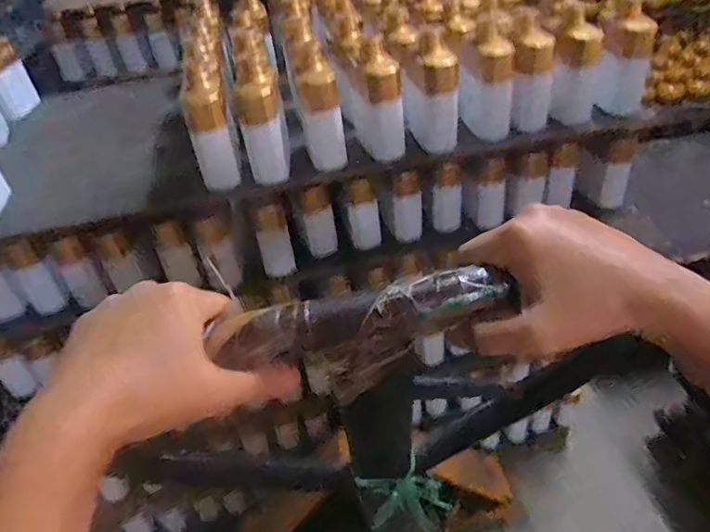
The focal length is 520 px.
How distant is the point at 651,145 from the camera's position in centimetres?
160.3

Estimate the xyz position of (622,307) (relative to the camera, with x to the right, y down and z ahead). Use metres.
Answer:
(0.131, 0.020, 0.251)

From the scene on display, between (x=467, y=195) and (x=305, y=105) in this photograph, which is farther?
(x=467, y=195)

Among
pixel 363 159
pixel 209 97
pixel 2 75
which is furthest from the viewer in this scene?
pixel 2 75

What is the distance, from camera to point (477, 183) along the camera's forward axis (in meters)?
0.861

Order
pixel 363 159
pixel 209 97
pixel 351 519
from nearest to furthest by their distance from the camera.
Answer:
pixel 209 97
pixel 363 159
pixel 351 519

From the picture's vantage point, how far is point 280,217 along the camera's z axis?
83.9cm

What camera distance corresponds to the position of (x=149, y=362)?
0.245 meters

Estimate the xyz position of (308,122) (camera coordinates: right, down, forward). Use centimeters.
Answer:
(-6.4, -20.2, 73.6)

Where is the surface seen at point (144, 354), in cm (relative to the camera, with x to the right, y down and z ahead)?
(-9.7, 4.1, 24.6)

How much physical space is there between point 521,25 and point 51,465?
0.769 metres

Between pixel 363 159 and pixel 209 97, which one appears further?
pixel 363 159

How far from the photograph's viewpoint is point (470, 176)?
849mm

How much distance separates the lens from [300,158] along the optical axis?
81.9 centimetres

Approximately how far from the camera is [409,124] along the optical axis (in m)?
0.808

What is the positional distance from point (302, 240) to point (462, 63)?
36.9 centimetres

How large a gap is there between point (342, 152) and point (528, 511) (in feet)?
3.233

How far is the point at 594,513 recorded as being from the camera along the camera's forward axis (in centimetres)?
120.8

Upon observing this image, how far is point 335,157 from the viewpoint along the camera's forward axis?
75.9 cm

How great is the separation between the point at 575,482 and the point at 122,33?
1536mm

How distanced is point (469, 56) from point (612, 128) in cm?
27.8

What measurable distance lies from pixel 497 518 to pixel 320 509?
1.364ft
